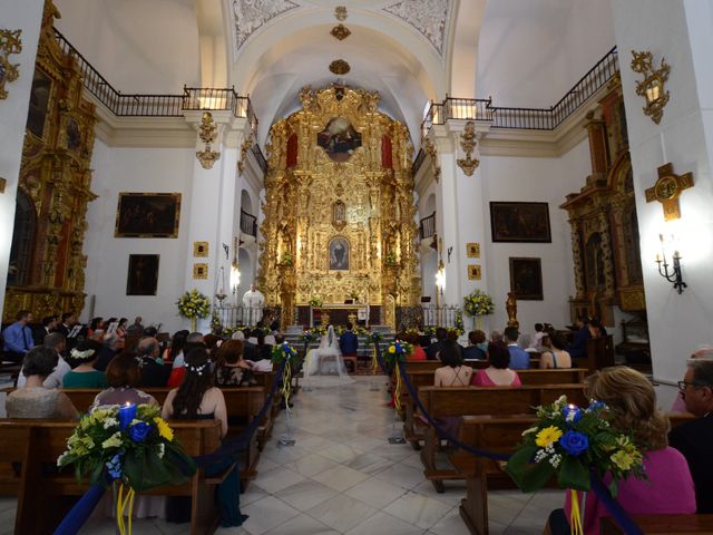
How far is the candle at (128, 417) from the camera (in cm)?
176.5
